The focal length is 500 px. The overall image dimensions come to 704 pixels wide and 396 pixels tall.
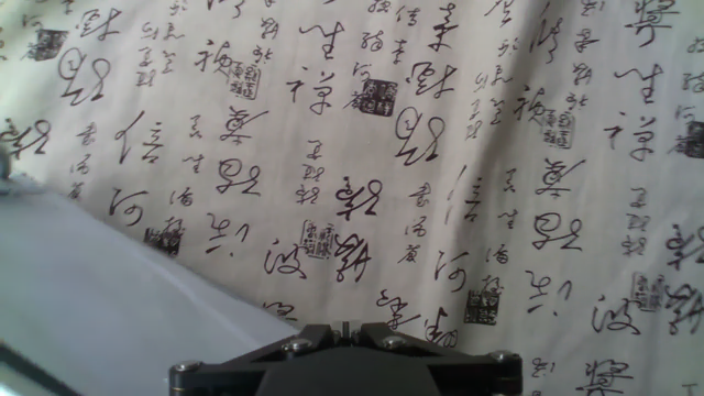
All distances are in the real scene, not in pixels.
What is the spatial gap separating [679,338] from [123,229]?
0.476 meters

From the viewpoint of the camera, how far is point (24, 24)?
444mm

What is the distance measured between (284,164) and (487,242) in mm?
185

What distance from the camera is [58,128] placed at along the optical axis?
44.4 centimetres

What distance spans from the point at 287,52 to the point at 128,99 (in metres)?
0.148

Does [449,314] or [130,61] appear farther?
[130,61]

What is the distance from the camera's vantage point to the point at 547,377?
0.412 m

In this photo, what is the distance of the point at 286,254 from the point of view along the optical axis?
42.9 cm

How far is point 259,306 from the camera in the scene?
42.7 centimetres

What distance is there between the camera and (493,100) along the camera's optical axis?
39.2cm

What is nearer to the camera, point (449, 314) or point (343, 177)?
point (449, 314)

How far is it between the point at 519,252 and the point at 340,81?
21.1cm

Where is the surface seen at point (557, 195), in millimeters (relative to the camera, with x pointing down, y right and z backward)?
(2, 170, -419)

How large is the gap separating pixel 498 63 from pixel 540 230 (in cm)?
14.3

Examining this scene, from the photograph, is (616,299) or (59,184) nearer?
(616,299)

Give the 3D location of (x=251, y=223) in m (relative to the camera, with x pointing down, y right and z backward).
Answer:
(0.027, -0.090, -0.432)

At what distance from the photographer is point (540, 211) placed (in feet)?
1.373

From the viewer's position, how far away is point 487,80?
40.1cm

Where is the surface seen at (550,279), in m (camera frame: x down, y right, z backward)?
(0.072, 0.163, -0.417)

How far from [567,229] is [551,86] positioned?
4.75 inches

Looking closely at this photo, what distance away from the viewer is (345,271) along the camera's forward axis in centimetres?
42.5
